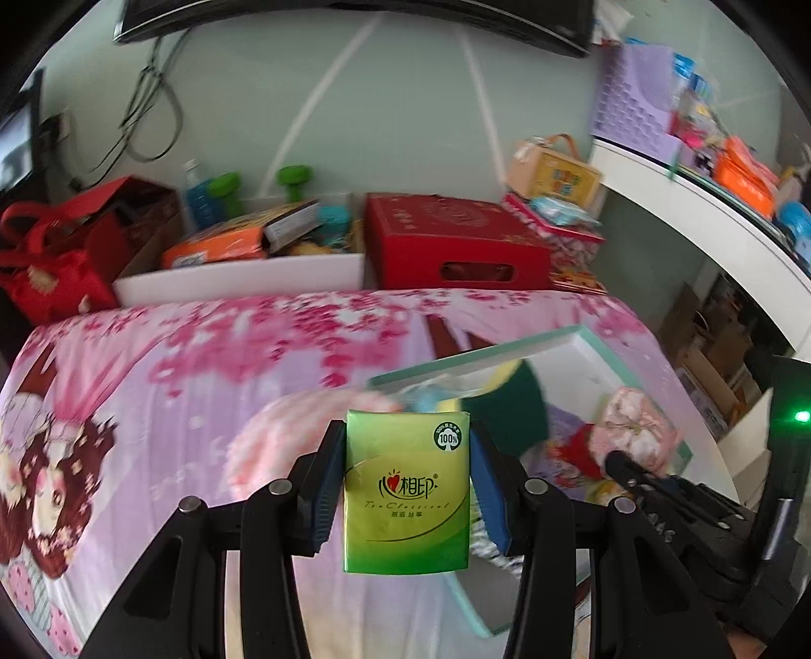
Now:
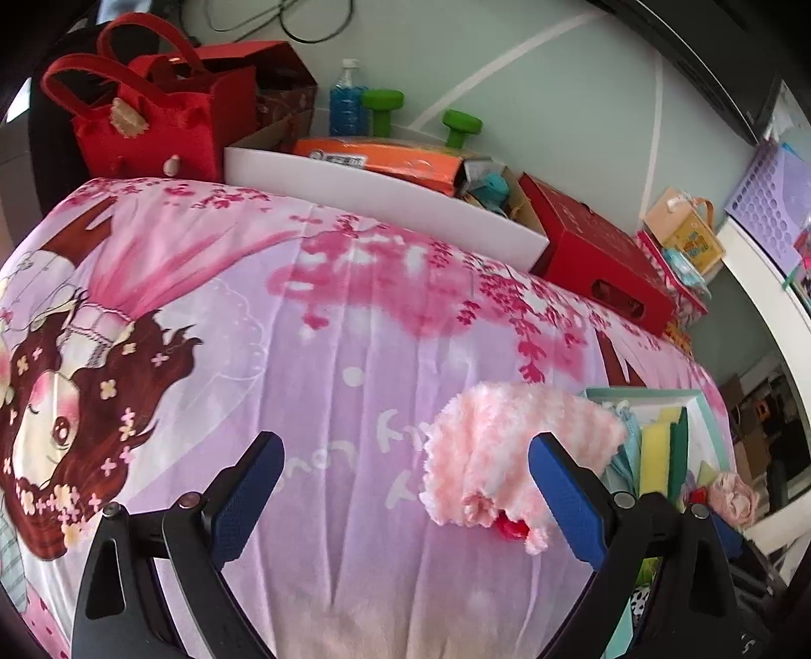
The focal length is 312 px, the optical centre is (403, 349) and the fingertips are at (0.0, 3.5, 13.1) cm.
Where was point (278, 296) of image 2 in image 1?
[153, 384]
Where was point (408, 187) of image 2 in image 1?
[232, 266]
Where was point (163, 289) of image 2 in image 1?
[95, 399]
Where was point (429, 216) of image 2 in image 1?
[259, 279]
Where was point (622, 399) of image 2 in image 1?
[441, 372]
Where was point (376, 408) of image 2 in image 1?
[210, 438]
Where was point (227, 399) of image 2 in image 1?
[132, 454]
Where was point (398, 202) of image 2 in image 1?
[233, 279]
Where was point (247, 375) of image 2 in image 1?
[140, 438]
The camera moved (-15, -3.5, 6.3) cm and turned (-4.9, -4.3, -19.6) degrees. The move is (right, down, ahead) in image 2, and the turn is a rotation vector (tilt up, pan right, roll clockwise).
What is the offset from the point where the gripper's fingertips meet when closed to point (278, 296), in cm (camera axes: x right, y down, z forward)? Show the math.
Match in image 1: (153, 384)
Lens distortion: too large to triangulate
Estimated depth: about 20.5 cm
Right of the camera: about -8.9 cm
Down from the camera: about -3.7 cm
Offset = (right, down, depth) - fingertips = (-8.9, -3.7, 20.5) - (0.0, 3.5, 13.1) = (-8.9, -7.2, 7.4) cm
Would the fingertips close on that exact spot? no
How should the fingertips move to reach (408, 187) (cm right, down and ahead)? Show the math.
Match in image 1: (232, 266)
Lens distortion: too large to triangulate
Estimated depth: about 30.1 cm
Right of the camera: about 0.5 cm
Down from the camera: about -17.2 cm
Offset = (right, down, depth) - fingertips = (0.5, -17.2, 30.1) - (0.0, 3.5, 13.1) = (0.5, -20.7, 17.0) cm
Would the fingertips close on that exact spot? no
